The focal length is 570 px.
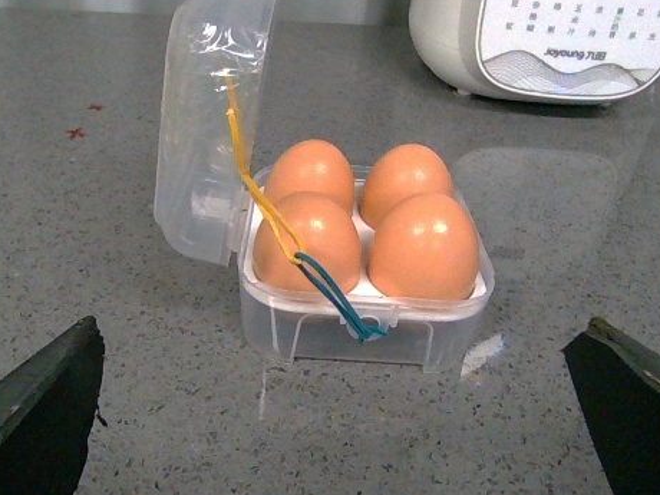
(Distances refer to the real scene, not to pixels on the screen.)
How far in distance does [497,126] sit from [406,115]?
0.071 meters

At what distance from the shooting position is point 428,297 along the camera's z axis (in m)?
0.217

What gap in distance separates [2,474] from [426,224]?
0.171m

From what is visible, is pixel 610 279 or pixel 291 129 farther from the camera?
pixel 291 129

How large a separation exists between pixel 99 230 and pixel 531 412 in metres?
0.220

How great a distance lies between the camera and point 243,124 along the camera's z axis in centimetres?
17.4

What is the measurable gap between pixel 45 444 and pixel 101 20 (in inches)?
26.09

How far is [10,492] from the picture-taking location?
7.0 cm

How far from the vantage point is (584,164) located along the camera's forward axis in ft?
1.358

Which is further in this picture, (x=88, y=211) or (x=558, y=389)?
(x=88, y=211)

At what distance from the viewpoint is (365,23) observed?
0.694 metres

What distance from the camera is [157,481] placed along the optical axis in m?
0.186

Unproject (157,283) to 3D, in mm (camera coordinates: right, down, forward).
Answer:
(-81, 17, 263)

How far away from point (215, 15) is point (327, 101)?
1.051 ft

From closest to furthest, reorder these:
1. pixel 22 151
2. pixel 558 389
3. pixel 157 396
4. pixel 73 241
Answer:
pixel 157 396 < pixel 558 389 < pixel 73 241 < pixel 22 151

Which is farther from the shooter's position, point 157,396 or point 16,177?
point 16,177

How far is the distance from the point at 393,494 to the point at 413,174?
129 millimetres

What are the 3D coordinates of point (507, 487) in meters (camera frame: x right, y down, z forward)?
(0.059, 0.080, 0.200)

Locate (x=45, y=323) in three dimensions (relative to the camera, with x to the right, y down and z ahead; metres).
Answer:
(-0.121, 0.032, 0.236)

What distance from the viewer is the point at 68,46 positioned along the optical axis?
0.547 m

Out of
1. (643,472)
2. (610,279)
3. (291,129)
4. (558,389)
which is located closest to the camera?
(643,472)

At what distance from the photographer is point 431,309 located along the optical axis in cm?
21.6

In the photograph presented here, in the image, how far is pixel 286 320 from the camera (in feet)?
0.714
